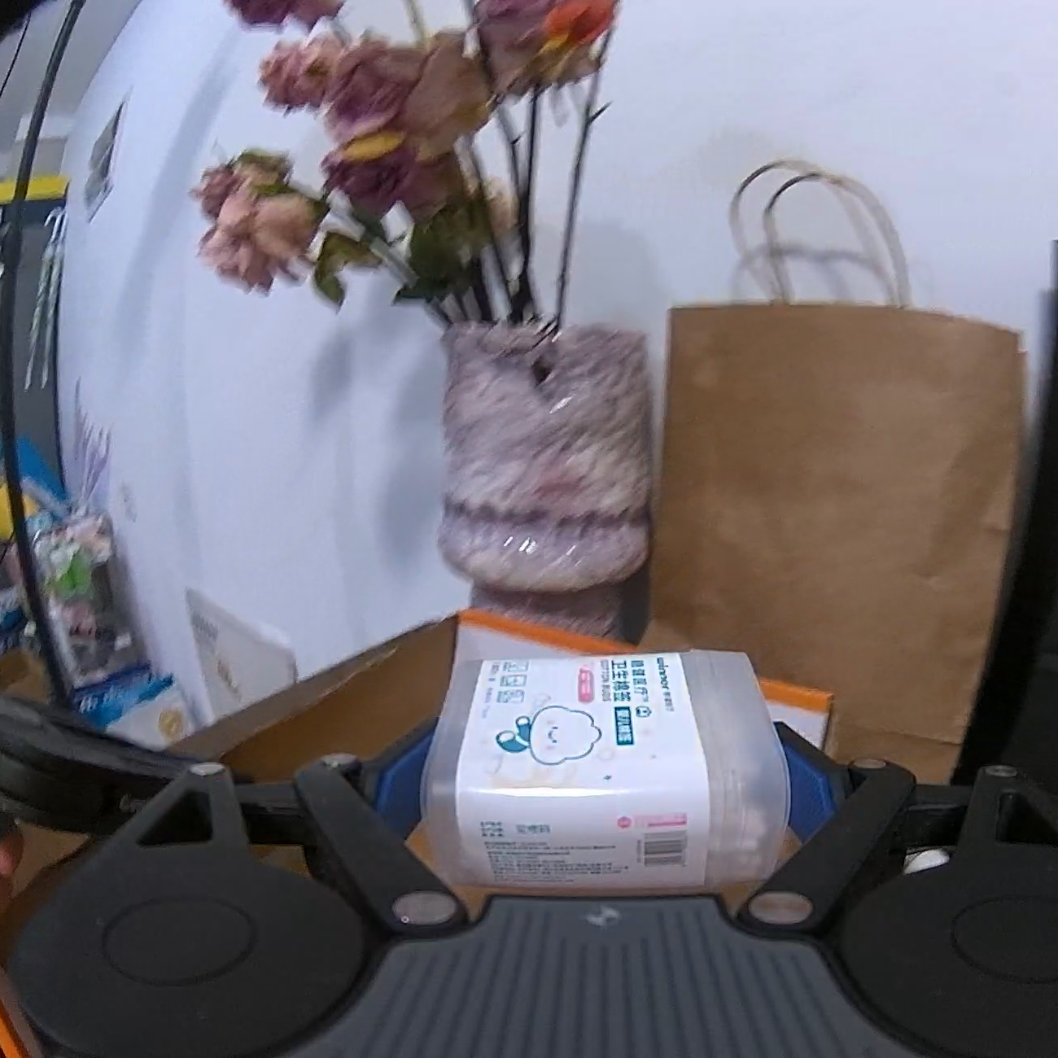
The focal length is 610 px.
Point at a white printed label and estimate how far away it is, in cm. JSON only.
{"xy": [583, 773], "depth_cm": 10.6}
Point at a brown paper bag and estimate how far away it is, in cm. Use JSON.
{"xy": [841, 449], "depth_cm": 29.4}
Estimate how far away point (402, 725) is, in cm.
34.0
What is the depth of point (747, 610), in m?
0.34
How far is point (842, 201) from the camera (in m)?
0.30
